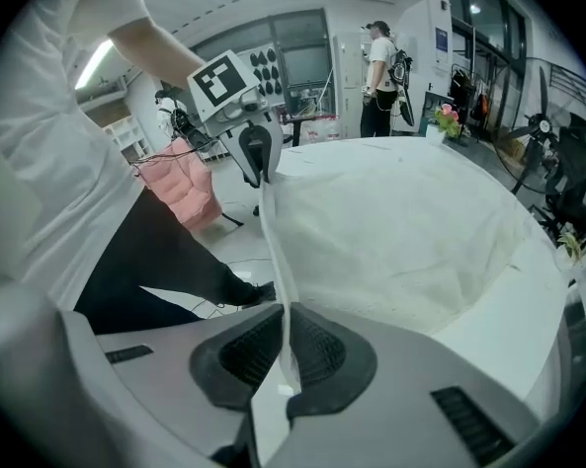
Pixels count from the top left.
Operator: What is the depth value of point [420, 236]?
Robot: Roughly 17.2 centimeters from the viewpoint.
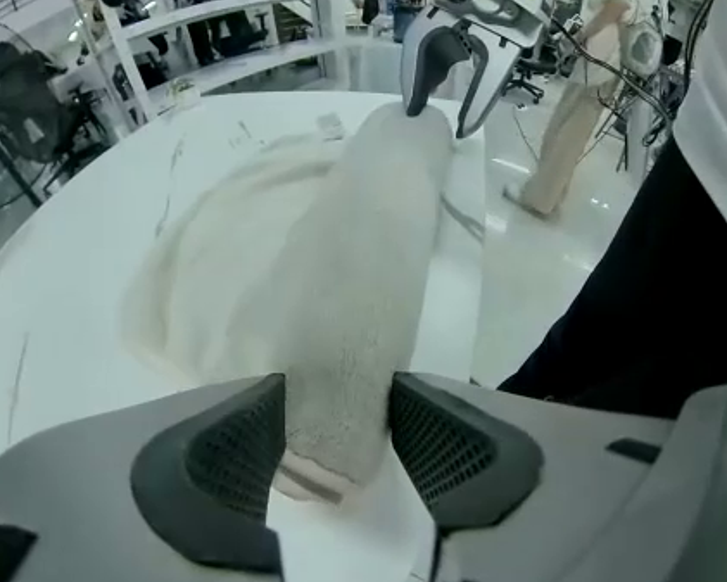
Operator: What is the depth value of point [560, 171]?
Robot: Roughly 106.4 centimeters from the viewpoint.
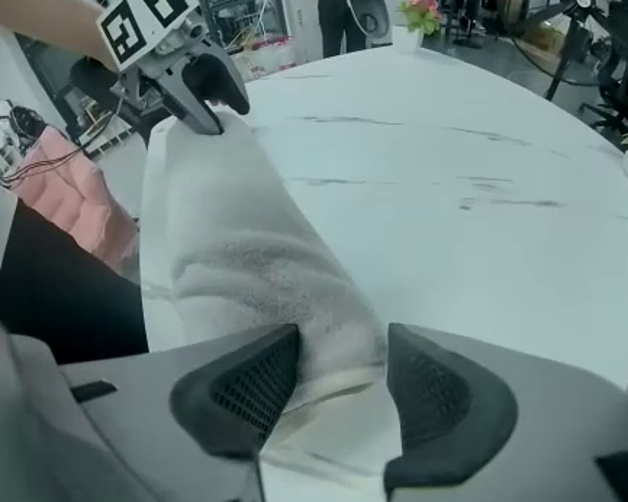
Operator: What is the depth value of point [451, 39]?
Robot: Roughly 169.7 centimeters from the viewpoint.
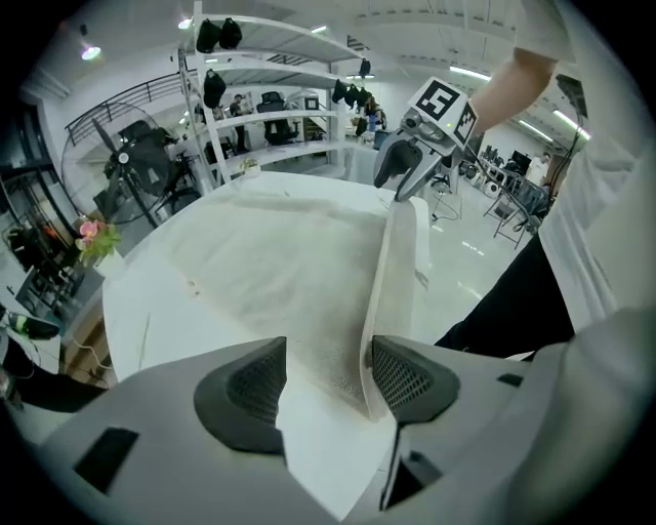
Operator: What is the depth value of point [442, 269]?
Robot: Roughly 122.2 centimeters from the viewpoint.
